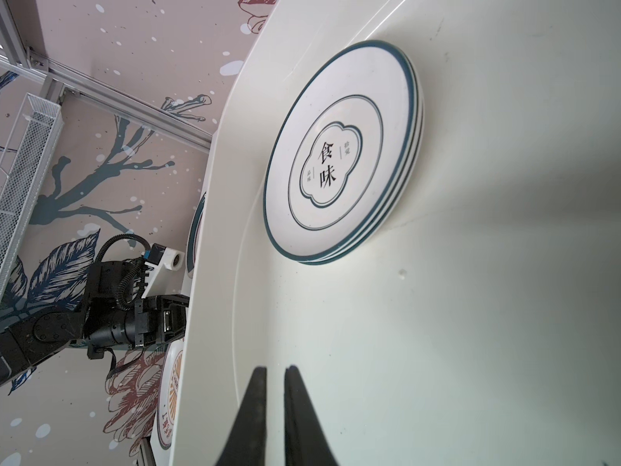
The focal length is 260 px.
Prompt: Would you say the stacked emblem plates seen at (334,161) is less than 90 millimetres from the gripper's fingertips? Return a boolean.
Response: False

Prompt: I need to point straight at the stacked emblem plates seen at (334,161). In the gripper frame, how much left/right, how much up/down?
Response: 55 millimetres right, 34 millimetres up

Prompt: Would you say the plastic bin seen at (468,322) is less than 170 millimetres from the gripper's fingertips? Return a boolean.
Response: True

